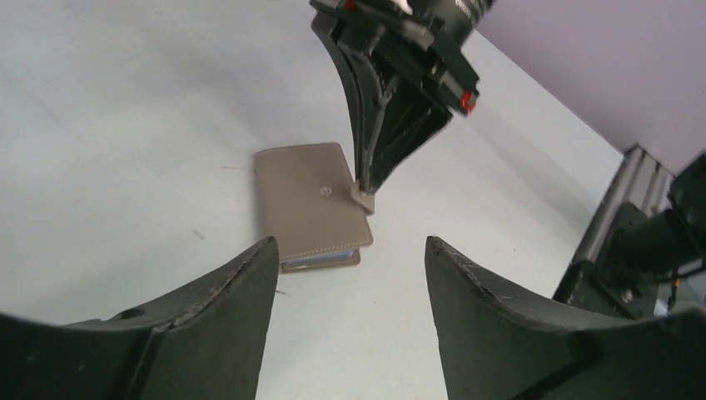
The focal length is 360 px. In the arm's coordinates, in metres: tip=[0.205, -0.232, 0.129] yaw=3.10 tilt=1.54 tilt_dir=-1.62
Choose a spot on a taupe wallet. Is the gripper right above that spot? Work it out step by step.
Taupe wallet: pixel (312, 217)
Spot straight below the gripper: (288, 332)
Offset right in the picture ≈ 0.004 m
Offset up in the picture ≈ 0.079 m
Picture right, in the arm's axes = (cos(yaw), sin(yaw)) = (cos(3.10), sin(3.10)) = (-0.999, 0.042)
Picture up, in the arm's axes = (-sin(yaw), cos(yaw)) = (-0.042, -0.999)
Move = offset right · picture right + offset up · picture up = 0.004 · (-0.999, 0.042) + 0.079 · (-0.042, -0.999) = (-0.007, -0.079) m
New position = tip + move = (0.205, -0.232) + (-0.007, -0.079) = (0.198, -0.311) m
Length of the move = √((-0.007)² + (-0.079)²) = 0.079 m
Lined up (within 0.02 m)? 0.079 ≥ 0.02, so no
